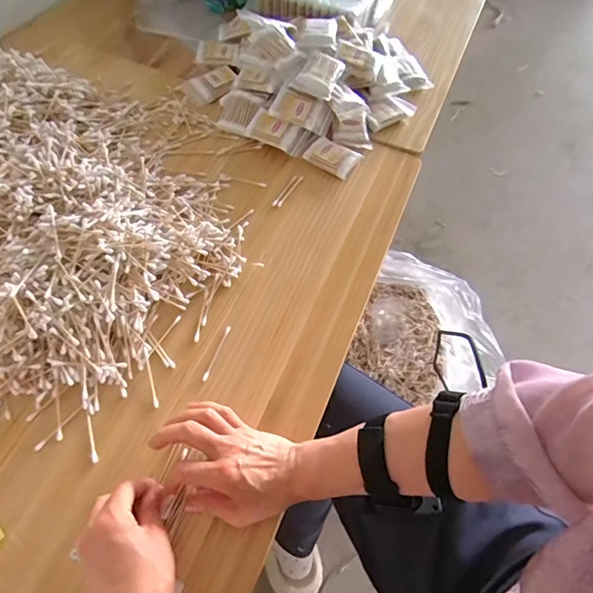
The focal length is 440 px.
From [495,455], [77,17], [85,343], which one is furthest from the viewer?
[77,17]

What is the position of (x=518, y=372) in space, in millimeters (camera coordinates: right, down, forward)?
(177, 60, 346)

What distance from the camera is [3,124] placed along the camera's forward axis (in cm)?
59.8

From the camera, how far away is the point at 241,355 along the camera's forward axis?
0.53 m

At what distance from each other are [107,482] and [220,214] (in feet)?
1.24

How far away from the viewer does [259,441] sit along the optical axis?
0.44m

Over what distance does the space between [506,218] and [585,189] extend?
0.32 m

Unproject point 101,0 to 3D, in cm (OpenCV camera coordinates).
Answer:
(-44.3, -67.3, 98.9)

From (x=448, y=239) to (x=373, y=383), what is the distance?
0.95 metres

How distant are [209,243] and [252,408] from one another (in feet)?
0.78

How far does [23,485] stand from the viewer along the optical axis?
0.44 meters

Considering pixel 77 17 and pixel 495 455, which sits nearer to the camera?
pixel 495 455

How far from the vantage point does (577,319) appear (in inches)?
49.35

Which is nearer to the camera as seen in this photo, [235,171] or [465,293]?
[235,171]

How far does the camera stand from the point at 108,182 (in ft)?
1.94

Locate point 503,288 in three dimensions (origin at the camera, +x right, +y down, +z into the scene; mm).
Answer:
(611, -24, 1281)

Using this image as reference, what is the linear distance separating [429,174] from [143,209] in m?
1.18

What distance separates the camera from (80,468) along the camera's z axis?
45.5cm

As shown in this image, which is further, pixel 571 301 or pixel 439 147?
pixel 439 147

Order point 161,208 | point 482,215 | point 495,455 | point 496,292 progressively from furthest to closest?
point 482,215 > point 496,292 > point 161,208 > point 495,455

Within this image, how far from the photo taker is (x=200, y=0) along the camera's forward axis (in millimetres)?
919

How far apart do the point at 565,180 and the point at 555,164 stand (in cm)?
7.5

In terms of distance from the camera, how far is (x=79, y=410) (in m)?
0.48
